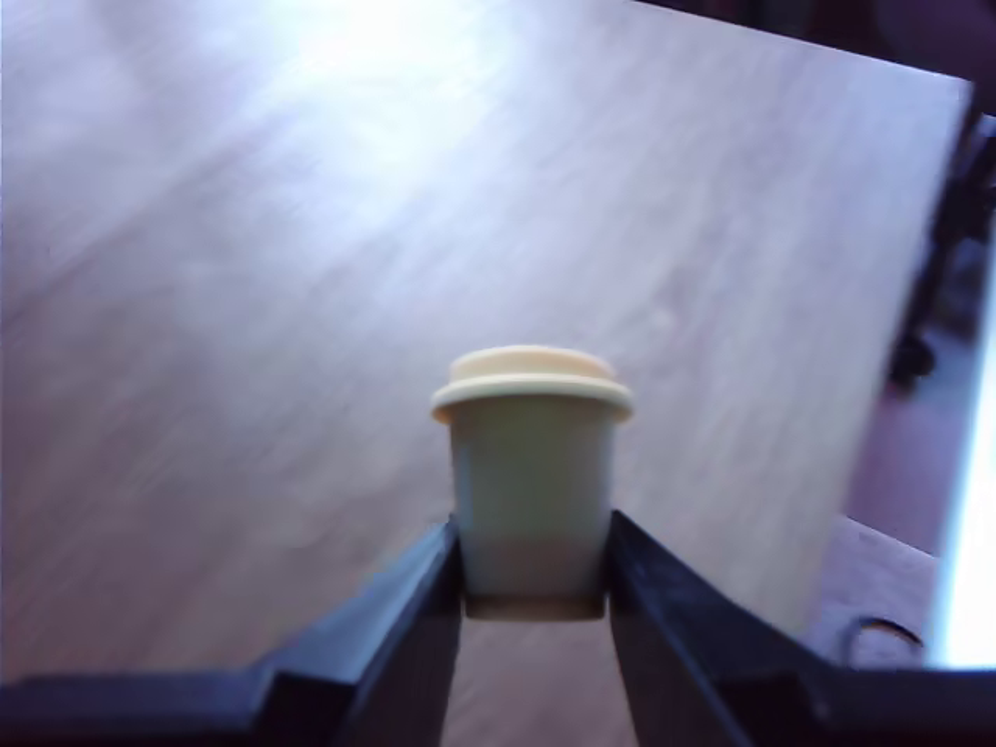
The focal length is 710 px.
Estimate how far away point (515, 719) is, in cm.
20.3
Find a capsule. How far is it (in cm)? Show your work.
Location: (533, 475)
Opposite edges: (532, 346), (532, 620)
Apparent size = 620 - 346 = 274 px
True size ≈ 4.4 cm
Distance = focal length × true size / apparent size = 710 × 4.4 / 274 = 11.4 cm
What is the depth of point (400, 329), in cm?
29.8
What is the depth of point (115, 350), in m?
0.29
